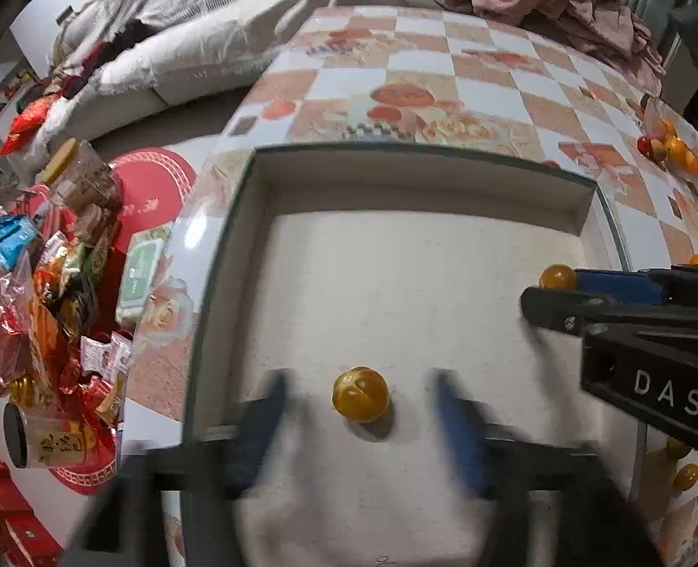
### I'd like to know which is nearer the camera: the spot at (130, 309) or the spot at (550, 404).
The spot at (550, 404).

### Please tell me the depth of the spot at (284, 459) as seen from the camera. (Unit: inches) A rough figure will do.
5 in.

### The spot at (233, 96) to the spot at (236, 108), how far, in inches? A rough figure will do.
4 in.

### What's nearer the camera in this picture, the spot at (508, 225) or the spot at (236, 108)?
The spot at (508, 225).

